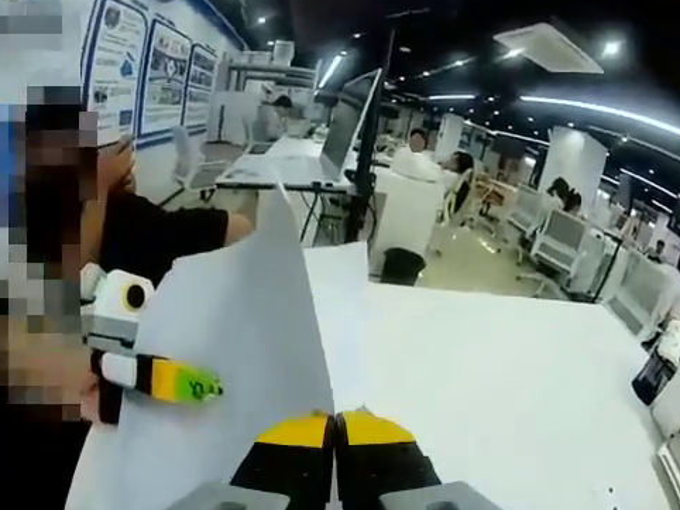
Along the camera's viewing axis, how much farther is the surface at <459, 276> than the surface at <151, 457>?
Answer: about 2.26 m
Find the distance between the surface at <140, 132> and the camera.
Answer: about 1.93 m
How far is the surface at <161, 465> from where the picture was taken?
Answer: about 0.16 m
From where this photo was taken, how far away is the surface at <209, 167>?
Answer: about 2.35 m
